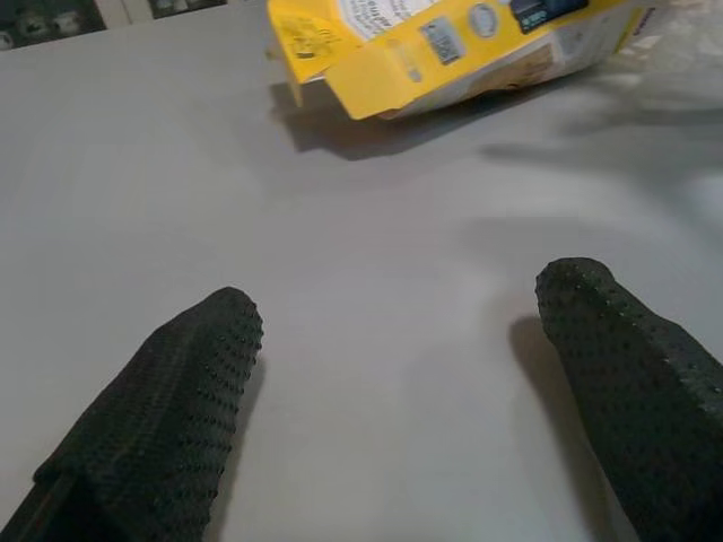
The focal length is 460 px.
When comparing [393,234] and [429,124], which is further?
[429,124]

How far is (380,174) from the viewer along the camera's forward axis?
18.2cm

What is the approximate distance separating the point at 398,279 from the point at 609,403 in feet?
0.224

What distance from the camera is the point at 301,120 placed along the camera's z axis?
229mm

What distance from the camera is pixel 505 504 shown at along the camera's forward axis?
3.35 inches

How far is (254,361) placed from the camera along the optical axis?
4.27 inches

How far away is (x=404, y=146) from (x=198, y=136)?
0.107 meters

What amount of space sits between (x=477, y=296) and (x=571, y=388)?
0.122 ft

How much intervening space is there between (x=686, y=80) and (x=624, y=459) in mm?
194

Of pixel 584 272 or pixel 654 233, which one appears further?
pixel 654 233

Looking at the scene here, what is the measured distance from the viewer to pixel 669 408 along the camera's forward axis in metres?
0.063

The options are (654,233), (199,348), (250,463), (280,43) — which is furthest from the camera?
(280,43)

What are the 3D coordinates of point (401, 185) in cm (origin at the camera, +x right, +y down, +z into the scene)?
(1.5, -3.3, 17.4)

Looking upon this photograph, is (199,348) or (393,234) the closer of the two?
(199,348)

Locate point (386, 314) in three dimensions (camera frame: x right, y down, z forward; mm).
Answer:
(6, 11, 124)

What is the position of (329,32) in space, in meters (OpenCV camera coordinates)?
(-0.016, -0.116, 0.220)

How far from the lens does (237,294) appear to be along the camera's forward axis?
0.098 metres

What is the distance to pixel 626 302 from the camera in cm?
7.8

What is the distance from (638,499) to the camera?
67 millimetres

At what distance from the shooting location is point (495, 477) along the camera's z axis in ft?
0.292

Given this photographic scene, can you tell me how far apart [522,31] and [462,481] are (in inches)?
7.28

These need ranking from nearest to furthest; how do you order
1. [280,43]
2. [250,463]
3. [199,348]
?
[199,348] < [250,463] < [280,43]
